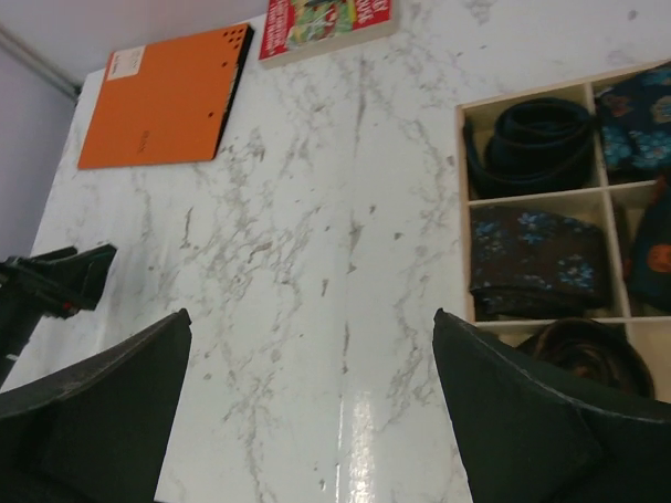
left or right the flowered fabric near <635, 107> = Right
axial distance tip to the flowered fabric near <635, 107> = 23.2 cm
